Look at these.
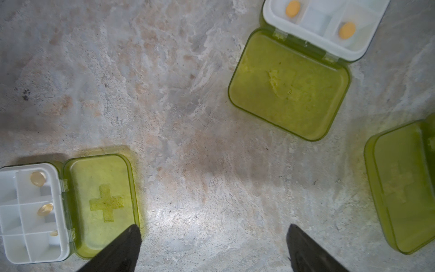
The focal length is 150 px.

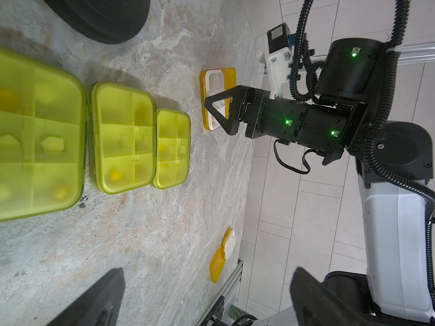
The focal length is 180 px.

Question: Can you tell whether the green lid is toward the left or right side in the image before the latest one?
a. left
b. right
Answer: b. right

